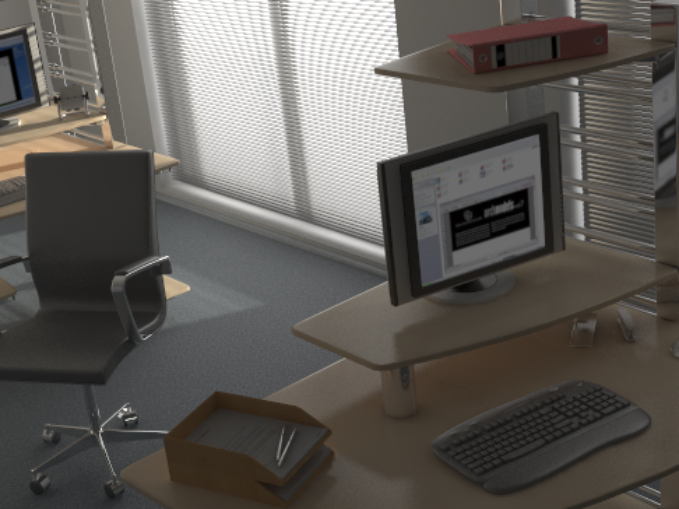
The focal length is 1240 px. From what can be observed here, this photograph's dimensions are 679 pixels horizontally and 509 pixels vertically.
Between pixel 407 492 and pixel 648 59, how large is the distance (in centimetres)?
120

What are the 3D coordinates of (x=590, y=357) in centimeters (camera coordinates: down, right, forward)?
(25, 62, 320)

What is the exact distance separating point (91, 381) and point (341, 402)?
1.07m

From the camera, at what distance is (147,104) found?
6662 millimetres

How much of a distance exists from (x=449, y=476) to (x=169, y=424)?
198 centimetres

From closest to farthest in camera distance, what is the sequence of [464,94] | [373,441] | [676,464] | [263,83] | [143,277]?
[676,464]
[373,441]
[143,277]
[464,94]
[263,83]

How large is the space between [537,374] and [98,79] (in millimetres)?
2765

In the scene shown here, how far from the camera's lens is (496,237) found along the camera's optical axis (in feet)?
10.4

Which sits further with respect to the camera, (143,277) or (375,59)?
(375,59)

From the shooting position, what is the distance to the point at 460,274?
316cm

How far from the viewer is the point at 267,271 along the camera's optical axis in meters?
5.76

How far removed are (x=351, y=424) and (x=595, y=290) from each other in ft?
2.33

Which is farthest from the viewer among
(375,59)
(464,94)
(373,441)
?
(375,59)

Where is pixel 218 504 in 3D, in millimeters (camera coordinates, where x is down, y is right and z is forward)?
(550, -267, 2742)

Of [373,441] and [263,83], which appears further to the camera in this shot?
[263,83]

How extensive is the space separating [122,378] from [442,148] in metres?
2.31

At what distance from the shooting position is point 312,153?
581cm

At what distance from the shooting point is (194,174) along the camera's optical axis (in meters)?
6.67

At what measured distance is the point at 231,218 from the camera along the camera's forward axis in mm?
6379

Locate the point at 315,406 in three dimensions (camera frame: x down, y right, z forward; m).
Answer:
(0.38, -0.06, 3.10)

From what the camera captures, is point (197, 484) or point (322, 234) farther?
point (322, 234)

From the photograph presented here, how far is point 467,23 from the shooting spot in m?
4.71

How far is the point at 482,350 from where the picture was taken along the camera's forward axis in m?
3.29
